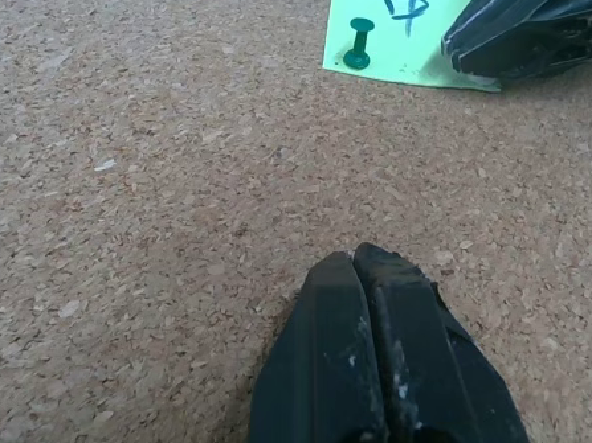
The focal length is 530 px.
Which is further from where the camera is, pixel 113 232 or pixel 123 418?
pixel 113 232

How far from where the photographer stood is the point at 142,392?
8.7 centimetres

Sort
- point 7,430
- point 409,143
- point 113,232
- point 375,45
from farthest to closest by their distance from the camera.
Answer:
1. point 375,45
2. point 409,143
3. point 113,232
4. point 7,430

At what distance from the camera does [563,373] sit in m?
0.097

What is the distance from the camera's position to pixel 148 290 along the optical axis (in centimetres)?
9.9

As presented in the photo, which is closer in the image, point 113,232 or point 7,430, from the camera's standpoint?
point 7,430

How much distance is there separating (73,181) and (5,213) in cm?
1.4

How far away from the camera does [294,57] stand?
0.149 meters

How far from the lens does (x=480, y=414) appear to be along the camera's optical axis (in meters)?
0.061

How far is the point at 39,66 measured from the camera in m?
0.135

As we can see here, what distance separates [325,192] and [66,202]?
55 millimetres

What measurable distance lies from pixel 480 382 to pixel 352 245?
49mm

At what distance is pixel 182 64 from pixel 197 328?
7.9 centimetres

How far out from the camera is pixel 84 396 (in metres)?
0.086

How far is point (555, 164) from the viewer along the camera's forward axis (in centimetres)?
13.3

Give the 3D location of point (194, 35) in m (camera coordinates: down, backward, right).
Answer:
(-0.054, -0.151, -0.029)

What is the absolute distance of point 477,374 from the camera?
0.219 ft

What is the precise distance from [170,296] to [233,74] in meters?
0.069

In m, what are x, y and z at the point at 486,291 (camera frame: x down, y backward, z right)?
(0.015, -0.106, 0.040)

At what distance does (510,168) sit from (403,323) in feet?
0.248

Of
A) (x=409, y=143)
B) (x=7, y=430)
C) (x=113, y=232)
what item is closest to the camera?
(x=7, y=430)

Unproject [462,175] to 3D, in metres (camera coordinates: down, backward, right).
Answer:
(-0.011, -0.127, 0.041)

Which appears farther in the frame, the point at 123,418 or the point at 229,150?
the point at 229,150
